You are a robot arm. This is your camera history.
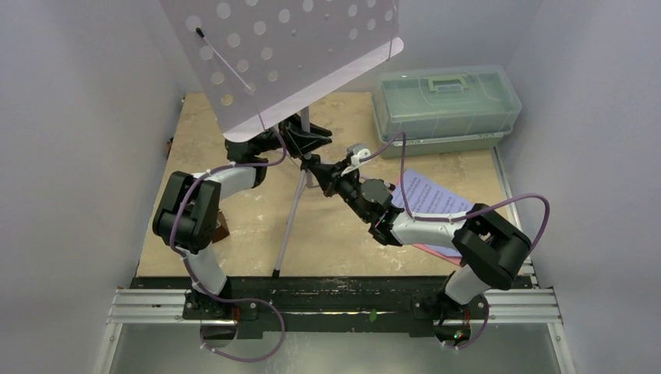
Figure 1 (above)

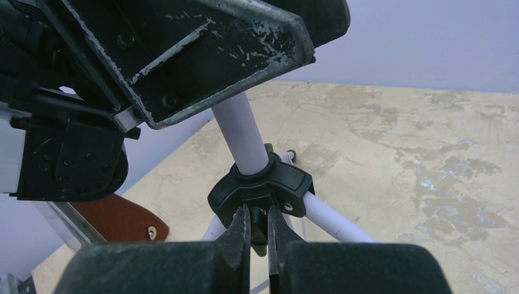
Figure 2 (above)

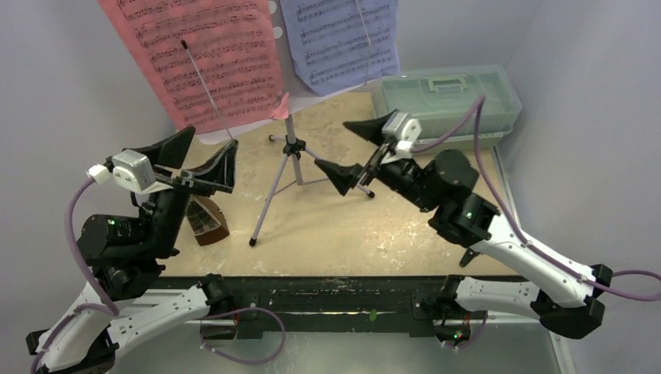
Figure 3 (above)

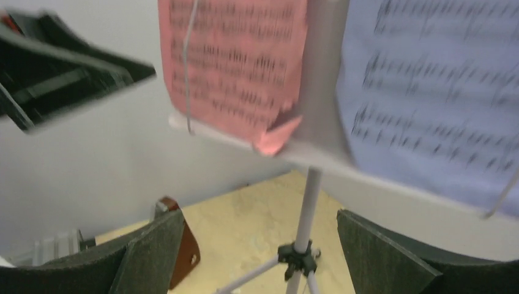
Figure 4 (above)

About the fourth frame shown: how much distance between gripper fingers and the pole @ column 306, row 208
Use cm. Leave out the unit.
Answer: 22.6
